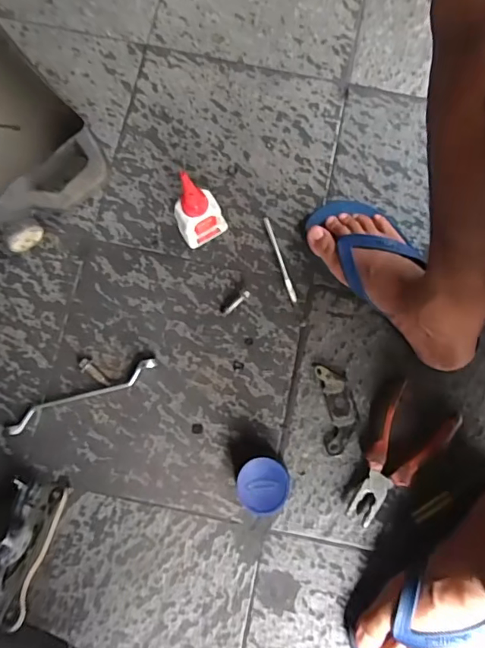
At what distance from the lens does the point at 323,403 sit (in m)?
0.612

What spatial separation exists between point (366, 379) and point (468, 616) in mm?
257

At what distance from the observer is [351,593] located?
0.600m

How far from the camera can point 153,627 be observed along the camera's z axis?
603 millimetres

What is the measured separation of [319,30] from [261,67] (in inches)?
4.13

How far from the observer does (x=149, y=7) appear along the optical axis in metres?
0.670

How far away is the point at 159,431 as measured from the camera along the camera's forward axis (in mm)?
618

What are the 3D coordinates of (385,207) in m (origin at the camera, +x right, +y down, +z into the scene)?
(0.194, -0.161, 0.625)

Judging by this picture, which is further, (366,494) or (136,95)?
(136,95)

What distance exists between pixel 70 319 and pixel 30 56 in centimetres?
39.8

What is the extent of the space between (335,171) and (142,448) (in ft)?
1.448

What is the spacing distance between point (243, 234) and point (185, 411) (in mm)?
239

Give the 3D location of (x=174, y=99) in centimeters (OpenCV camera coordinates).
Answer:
(-9.8, -32.5, 65.1)

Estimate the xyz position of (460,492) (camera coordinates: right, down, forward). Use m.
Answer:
(0.263, 0.197, 0.600)

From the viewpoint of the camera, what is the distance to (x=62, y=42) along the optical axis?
662 mm

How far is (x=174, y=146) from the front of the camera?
64.7 centimetres

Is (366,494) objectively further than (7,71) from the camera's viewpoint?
No

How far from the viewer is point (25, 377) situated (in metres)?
0.626

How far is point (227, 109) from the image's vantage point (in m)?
0.648

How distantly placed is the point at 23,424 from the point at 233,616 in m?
0.334
